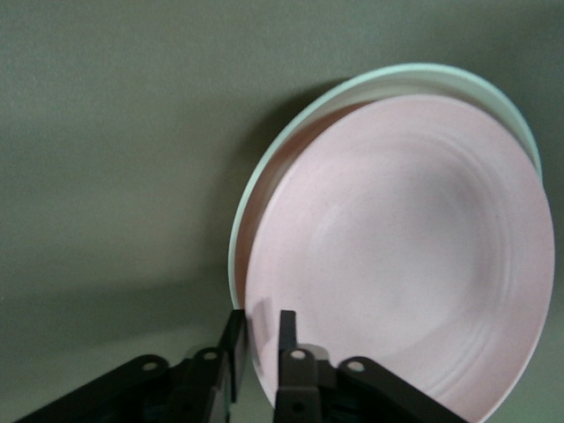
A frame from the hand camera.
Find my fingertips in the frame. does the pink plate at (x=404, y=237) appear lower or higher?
Higher

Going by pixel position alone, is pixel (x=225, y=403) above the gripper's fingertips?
No

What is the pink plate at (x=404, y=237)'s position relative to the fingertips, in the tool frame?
Right: 80 mm, up: 46 mm, forward: 39 mm

